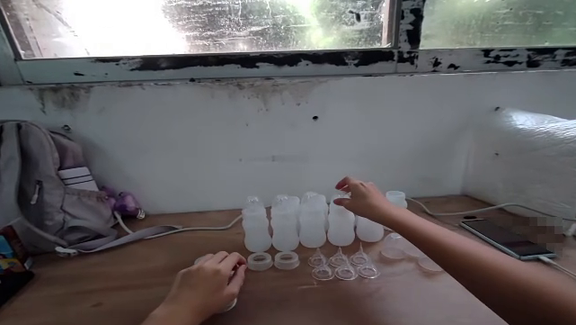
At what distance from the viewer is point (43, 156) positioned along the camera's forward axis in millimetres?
598

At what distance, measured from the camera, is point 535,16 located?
0.76 meters

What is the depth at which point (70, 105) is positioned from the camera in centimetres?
65.4

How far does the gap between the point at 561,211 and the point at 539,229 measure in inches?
3.53

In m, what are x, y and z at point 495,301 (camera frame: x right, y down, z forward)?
(0.188, 0.167, 0.241)

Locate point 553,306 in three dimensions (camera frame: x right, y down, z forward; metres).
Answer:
(0.199, 0.143, 0.199)

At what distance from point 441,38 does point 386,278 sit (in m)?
0.75

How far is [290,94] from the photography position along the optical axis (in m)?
0.67

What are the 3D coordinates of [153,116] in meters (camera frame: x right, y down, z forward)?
(-0.309, -0.134, 0.674)

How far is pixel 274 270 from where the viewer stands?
460 mm

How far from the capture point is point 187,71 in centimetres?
68.7

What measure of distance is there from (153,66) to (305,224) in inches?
22.62

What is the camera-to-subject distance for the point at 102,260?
0.53 meters

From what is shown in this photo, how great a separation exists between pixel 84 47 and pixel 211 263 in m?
4.04

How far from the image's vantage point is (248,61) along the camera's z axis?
2.243 feet

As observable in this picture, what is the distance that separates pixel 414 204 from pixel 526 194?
225 mm

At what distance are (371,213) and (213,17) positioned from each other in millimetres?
646

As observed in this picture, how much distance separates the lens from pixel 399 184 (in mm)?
770
